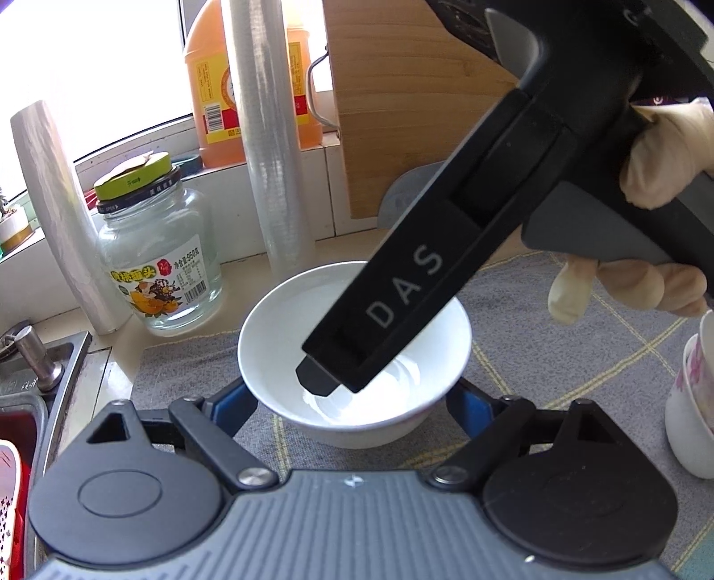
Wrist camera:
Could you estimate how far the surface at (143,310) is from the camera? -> Approximately 24.7 centimeters
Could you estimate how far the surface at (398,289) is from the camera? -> Approximately 6.8 centimeters
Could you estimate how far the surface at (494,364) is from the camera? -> Approximately 21.5 centimeters
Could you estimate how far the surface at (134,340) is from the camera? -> Approximately 26.7 centimeters
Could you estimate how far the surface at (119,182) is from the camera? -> Approximately 19.2 centimeters
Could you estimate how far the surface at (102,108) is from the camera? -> Approximately 31.9 centimeters
